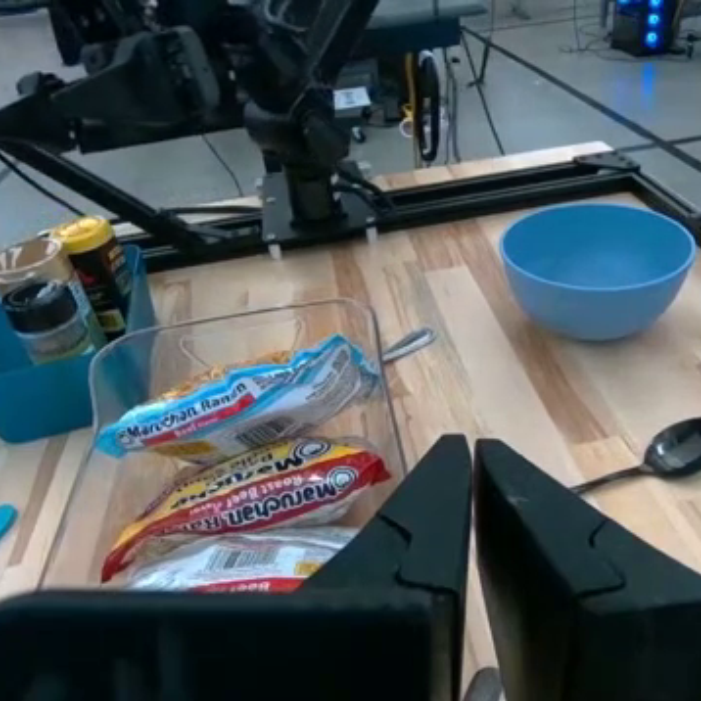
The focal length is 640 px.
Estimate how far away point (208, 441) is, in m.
0.333
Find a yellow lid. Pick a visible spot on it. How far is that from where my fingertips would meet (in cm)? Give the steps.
Where the fingertips would meet: at (475, 464), depth ≈ 10.9 cm
Yellow lid: at (85, 233), depth ≈ 51.7 cm
Ahead = object depth − fingertip depth = 51.7 − 10.9 = 40.8 cm
Right of the fingertips ≈ -27.9 cm
Down from the fingertips ≈ -11.8 cm
Total distance = √(ahead² + right² + down²) = √(40.8² + (-27.9)² + (-11.8)²) = 50.8 cm
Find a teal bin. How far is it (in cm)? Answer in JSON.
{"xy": [28, 398], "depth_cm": 45.3}
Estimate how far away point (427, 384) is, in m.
0.495
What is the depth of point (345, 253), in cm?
68.6
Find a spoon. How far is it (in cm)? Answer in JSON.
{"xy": [684, 449], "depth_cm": 39.0}
